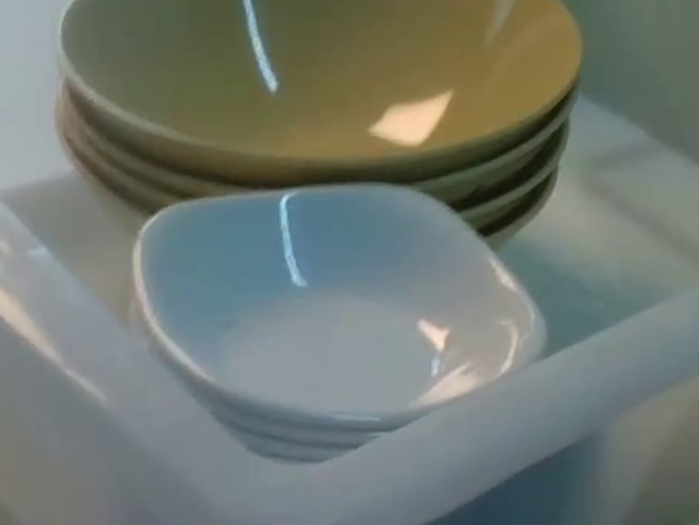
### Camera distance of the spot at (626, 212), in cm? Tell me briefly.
The range from the camera to the spot at (626, 212) is 77.7 cm.

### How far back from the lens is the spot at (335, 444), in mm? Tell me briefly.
The z-distance from the camera to the spot at (335, 444) is 411 mm.

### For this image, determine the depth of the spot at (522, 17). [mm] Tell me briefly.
From the lens, the spot at (522, 17) is about 635 mm away.

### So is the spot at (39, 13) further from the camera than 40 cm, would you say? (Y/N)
Y

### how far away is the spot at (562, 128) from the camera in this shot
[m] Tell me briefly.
The camera sees the spot at (562, 128) at a depth of 0.584 m.

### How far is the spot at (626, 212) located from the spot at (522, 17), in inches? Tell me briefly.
A string stretched from the spot at (626, 212) to the spot at (522, 17) would measure 7.2 in.

